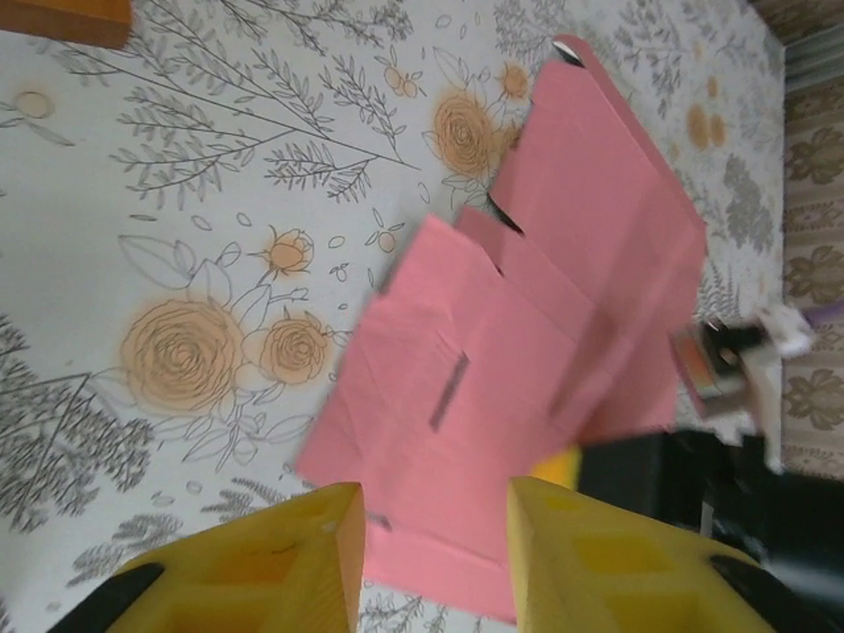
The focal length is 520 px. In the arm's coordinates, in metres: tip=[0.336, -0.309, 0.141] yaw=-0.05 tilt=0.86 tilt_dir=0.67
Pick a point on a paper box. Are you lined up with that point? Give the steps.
Paper box: at (528, 330)
Where the gripper would land if it went straight down: (216, 433)
Error right in the image ≈ 0.159 m
Error up in the image ≈ 0.040 m
Image right, in the arm's axes = (cos(yaw), sin(yaw)) = (cos(-0.05), sin(-0.05)) = (0.999, -0.050)
Image up, in the arm's axes = (-sin(yaw), cos(yaw)) = (0.050, 0.999)
Move = error right · image right + error up · image up = 0.159 · (0.999, -0.050) + 0.040 · (0.050, 0.999) = (0.161, 0.032) m
New position = tip + move = (0.336, -0.309) + (0.161, 0.032) = (0.497, -0.277) m
Distance to move = √(0.161² + 0.032²) = 0.164 m
Lined up (within 0.02 m)? 0.164 ≥ 0.02, so no
